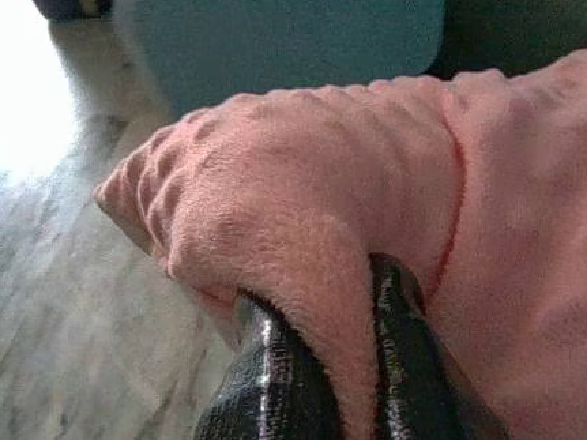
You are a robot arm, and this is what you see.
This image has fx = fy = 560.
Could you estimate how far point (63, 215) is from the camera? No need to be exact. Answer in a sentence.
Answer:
The estimated depth of point (63, 215) from the camera is 44 in.
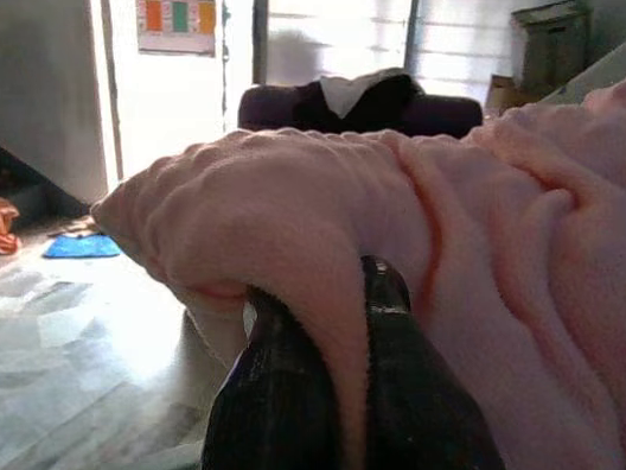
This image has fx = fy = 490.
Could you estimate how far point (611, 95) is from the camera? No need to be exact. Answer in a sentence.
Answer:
The estimated depth of point (611, 95) from the camera is 6 in.
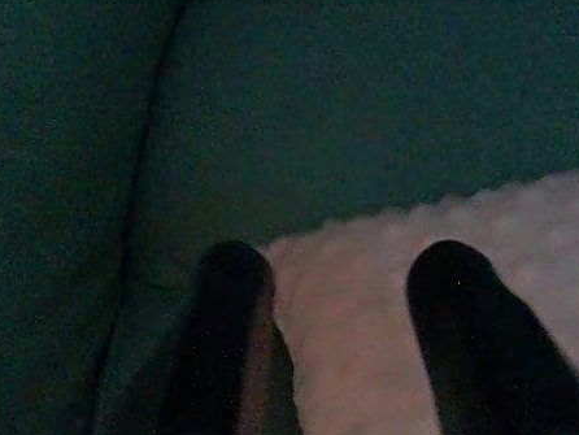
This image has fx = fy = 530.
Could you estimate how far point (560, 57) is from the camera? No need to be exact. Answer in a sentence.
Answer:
The estimated depth of point (560, 57) from the camera is 11 in.
